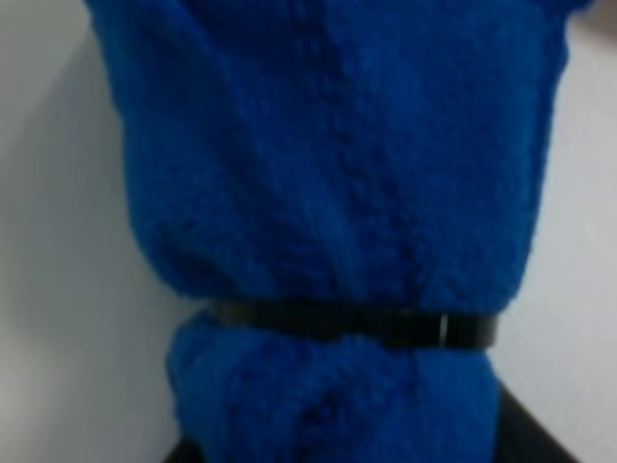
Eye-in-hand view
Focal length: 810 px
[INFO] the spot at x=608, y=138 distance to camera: 172 millimeters.
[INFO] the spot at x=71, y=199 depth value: 153 millimeters.
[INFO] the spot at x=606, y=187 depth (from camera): 170 millimeters.
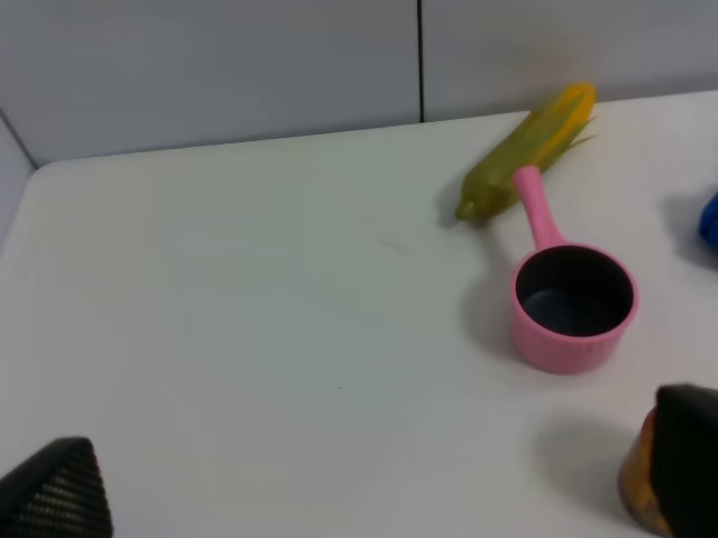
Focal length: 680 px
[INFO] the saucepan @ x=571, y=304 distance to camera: 552 millimeters.
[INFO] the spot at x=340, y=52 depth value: 643 millimeters.
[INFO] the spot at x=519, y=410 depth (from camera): 512 millimeters.
